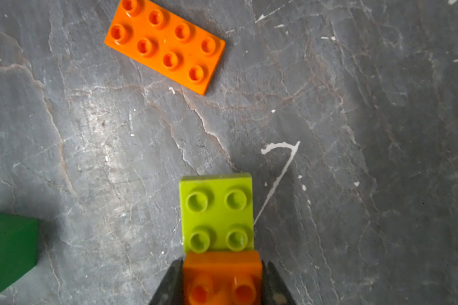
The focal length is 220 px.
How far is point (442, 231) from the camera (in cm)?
14.5
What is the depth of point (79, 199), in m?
0.14
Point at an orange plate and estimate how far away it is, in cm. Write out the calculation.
Position in the image: (153, 35)
Edge pixels: (114, 15), (215, 68)
Size in the image = √((215 - 114)² + (68 - 15)²) = 114 px
Physical size ≈ 6.3 cm
Depth = focal length × physical size / size in the image = 220 × 6.3 / 114 = 12.2 cm
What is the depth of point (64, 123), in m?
0.14
